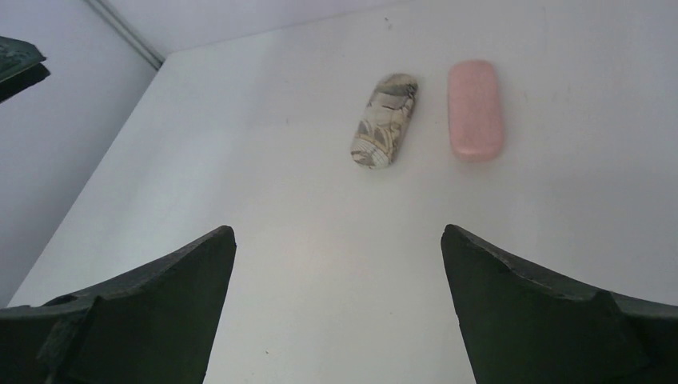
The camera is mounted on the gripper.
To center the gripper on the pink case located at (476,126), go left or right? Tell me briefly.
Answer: My answer: right.
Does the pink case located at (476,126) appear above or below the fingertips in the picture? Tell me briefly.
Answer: In the picture, the pink case located at (476,126) is above the fingertips.
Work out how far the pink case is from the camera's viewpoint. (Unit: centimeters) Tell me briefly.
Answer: The camera is 40.2 centimeters from the pink case.
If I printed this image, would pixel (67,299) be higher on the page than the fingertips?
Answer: No.
